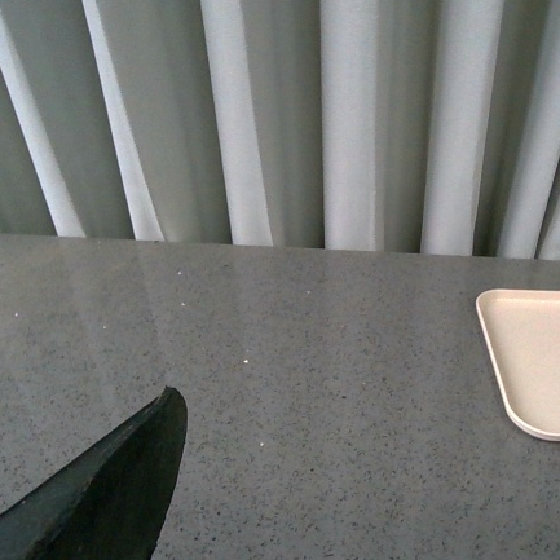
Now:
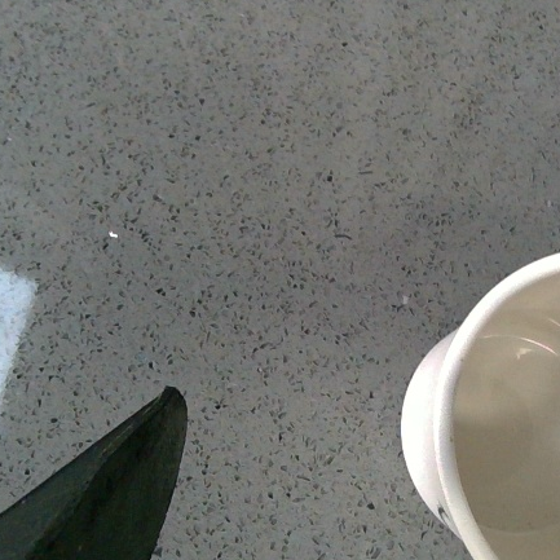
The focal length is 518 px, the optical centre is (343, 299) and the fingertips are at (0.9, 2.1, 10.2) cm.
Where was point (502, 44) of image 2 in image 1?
[412, 462]
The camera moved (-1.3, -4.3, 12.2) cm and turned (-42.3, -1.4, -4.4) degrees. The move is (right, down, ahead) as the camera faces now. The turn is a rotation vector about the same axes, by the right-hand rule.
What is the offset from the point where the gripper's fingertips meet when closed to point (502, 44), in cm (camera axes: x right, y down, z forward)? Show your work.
Match in image 1: (412, 462)
Lens distortion: small
Corrected for the turn = (412, 462) rotated by (42.3, 1.4, 4.4) degrees = (432, 66)
Shift in x = 432 - 502 = -70 px
Pixels from centre = 432 - 343 = 89 px
Depth = (focal length * move right - pixels from centre * move ahead) / shift = (518 * (-1.3) - 89 * 12.2) / (-70) = (-673.4 - 1085.8) / (-70) = -1759.2 / (-70) = 25.1 cm
Right of the camera: about 7.8 cm
Down from the camera: about -12.5 cm
From the fingertips = (right, down, depth) - fingertips = (7.8, -12.5, 25.1) - (0.9, 2.1, 10.2) = (6.9, -14.6, 14.9) cm
Between the fingers? no
